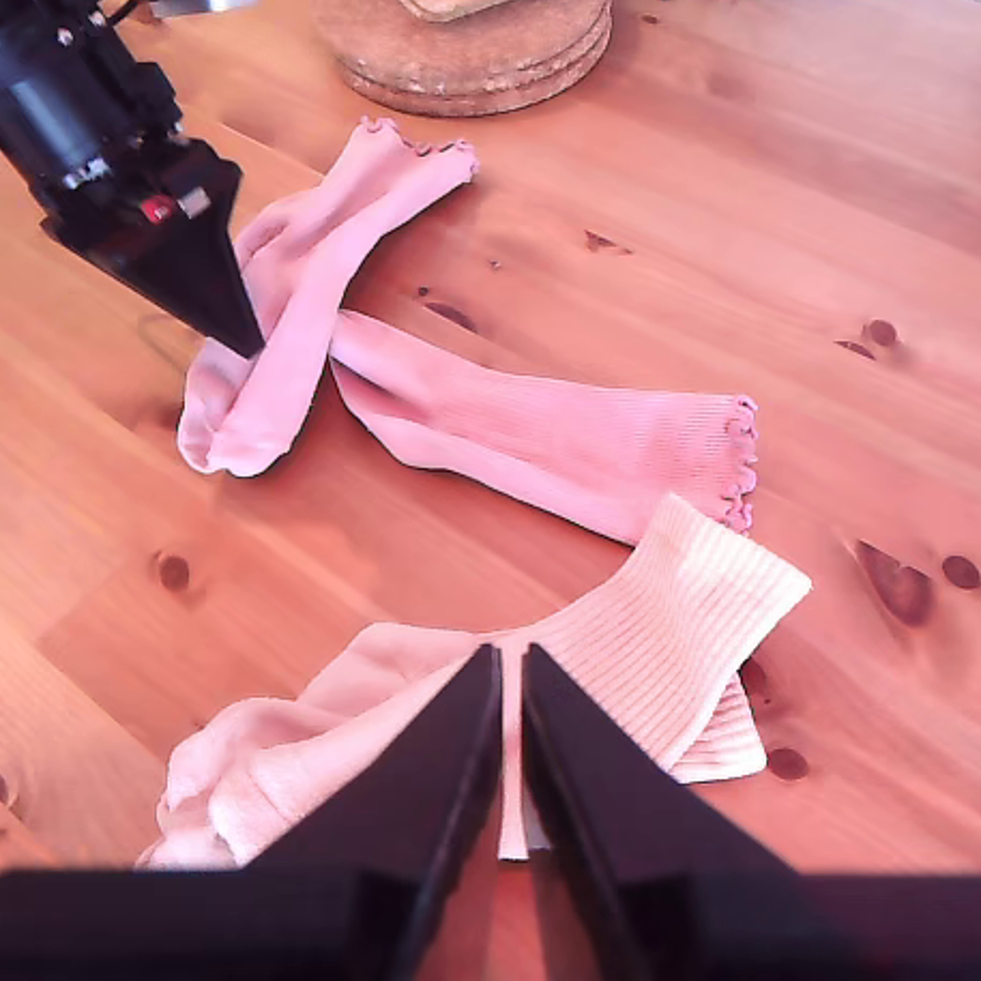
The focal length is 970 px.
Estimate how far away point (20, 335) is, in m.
0.478
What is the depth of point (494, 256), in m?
0.498
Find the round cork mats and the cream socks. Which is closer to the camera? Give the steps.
Round cork mats: at (471, 39), depth ≈ 56.1 cm
Cream socks: at (653, 638), depth ≈ 34.9 cm
Depths: 34.9 < 56.1
Closer: cream socks
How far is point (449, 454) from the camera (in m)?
0.410
